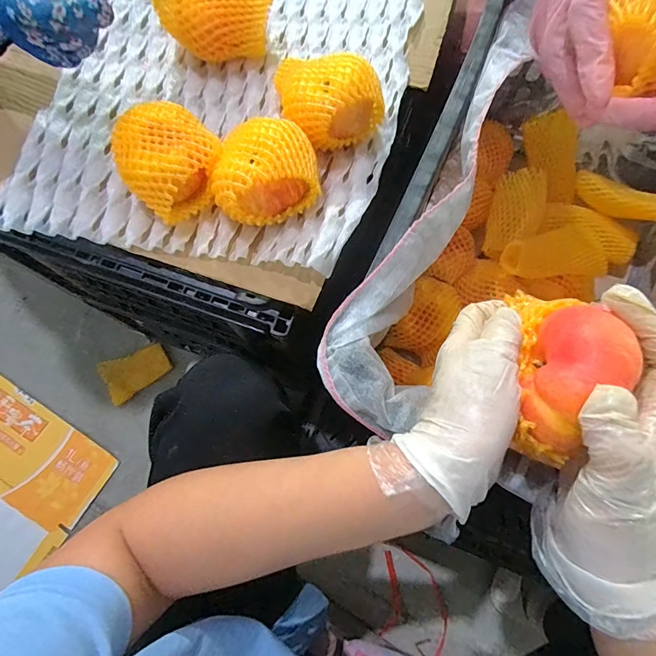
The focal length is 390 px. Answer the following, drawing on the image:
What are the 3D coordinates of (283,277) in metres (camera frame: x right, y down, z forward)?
(-0.038, -0.044, 0.341)

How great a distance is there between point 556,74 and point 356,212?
17.0 centimetres

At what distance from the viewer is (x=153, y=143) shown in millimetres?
335

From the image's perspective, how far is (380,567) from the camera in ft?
2.286

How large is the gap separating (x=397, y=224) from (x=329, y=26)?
293 mm

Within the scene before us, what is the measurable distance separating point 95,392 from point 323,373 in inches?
27.72

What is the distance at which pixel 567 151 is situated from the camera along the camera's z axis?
531mm

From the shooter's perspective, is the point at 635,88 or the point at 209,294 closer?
the point at 635,88

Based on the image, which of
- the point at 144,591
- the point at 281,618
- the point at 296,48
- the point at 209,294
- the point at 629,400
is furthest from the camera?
the point at 296,48

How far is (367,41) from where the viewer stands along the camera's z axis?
0.427 metres

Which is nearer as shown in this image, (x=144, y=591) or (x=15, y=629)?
(x=15, y=629)

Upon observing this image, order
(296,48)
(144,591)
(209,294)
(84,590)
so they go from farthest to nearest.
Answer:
(296,48), (209,294), (144,591), (84,590)

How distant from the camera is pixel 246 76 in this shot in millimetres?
428

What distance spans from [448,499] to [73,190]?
41.2cm

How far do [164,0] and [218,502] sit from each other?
0.466m

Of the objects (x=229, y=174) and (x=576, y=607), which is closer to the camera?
(x=576, y=607)

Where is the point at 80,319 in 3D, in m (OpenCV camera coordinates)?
(-0.550, -0.019, 0.873)

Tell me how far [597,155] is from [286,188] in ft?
1.588

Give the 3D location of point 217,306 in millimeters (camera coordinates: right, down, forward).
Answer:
(-99, -19, 354)

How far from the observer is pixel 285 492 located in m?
0.232

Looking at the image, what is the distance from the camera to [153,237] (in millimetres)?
360

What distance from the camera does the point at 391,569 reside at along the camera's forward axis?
69.7cm

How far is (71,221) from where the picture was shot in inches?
14.25
